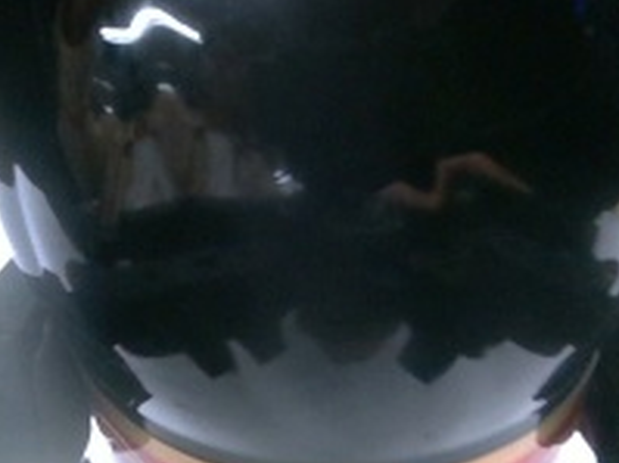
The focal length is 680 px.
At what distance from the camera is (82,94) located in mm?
53

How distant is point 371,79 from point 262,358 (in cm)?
2.6

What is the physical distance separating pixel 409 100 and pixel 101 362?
0.041 metres

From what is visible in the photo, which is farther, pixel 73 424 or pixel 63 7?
pixel 73 424

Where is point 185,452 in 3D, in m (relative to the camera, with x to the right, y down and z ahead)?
(-0.013, 0.023, 0.070)

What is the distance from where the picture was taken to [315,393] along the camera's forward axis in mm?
61

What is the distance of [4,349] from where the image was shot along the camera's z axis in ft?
0.233

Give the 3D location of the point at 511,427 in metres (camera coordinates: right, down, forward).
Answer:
(0.020, 0.020, 0.070)

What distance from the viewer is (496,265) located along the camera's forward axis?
57 millimetres

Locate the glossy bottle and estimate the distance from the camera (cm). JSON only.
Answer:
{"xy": [343, 156], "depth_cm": 5.1}

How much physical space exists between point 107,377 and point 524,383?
0.137ft

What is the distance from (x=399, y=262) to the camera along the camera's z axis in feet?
0.179

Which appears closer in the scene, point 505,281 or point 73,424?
point 505,281

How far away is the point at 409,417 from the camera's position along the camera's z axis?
0.208 ft

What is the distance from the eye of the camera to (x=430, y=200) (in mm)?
53

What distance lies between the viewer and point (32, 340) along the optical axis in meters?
0.074

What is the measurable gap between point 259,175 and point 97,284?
0.020 m
